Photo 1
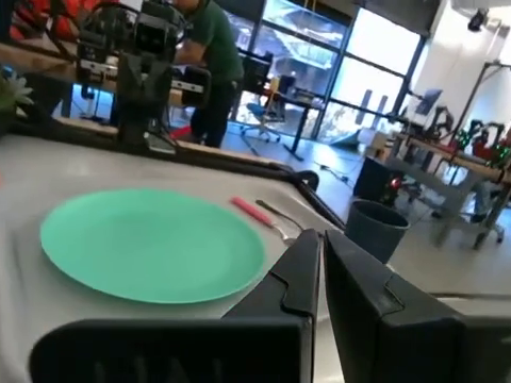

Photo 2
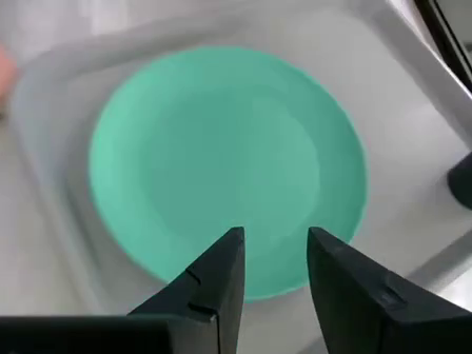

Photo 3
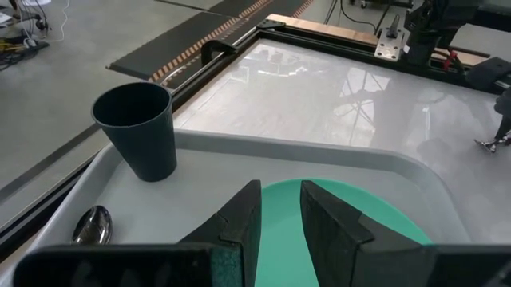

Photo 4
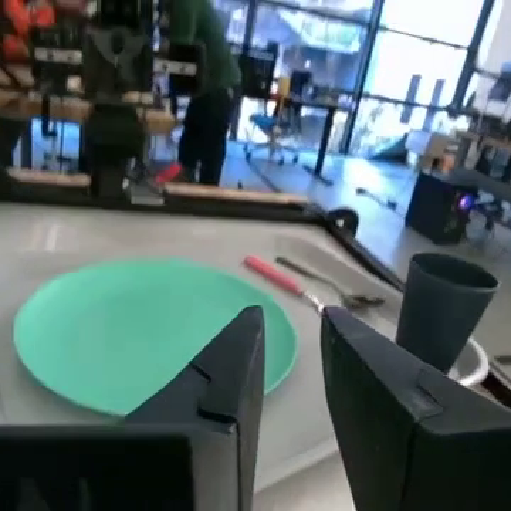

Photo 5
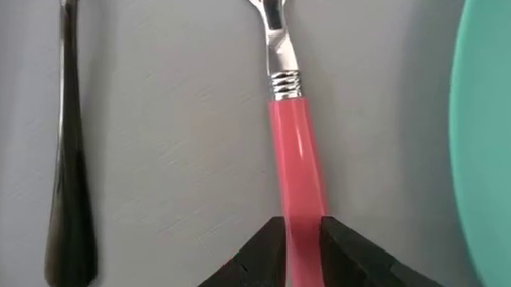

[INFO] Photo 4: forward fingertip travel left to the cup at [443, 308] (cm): 26
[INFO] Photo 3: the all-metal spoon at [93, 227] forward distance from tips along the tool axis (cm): 14
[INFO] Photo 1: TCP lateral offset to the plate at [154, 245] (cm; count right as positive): -18
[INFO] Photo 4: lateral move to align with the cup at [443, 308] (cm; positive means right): +15
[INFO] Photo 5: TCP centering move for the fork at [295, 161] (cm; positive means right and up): [+0, +2]
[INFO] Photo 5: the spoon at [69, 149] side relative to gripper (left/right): left
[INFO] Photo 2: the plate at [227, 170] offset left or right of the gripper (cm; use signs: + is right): -3
